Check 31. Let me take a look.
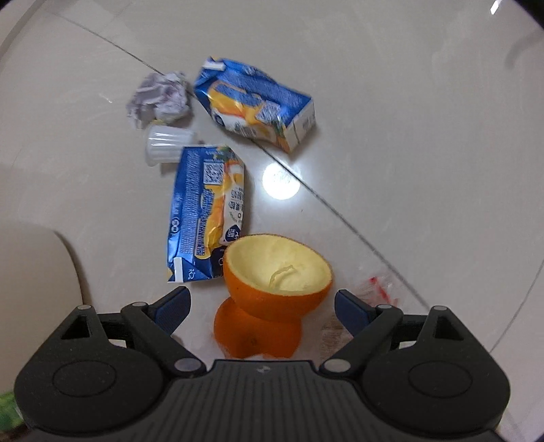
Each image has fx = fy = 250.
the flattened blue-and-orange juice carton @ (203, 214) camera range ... 187 mm
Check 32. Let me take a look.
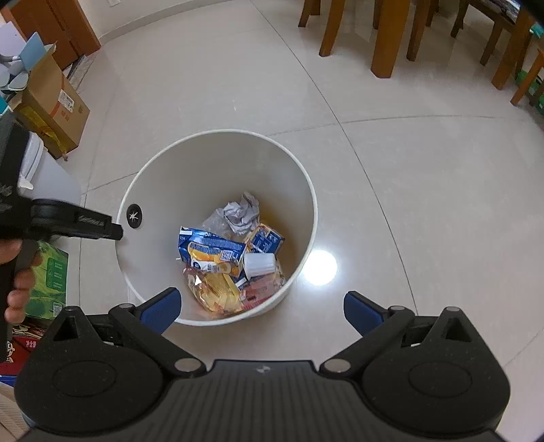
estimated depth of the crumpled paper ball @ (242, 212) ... 400 mm
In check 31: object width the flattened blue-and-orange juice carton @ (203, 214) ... 60 mm
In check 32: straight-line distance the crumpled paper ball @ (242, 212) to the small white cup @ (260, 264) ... 91 mm
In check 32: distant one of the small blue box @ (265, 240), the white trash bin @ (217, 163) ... the small blue box
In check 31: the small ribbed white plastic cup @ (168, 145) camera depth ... 205 mm
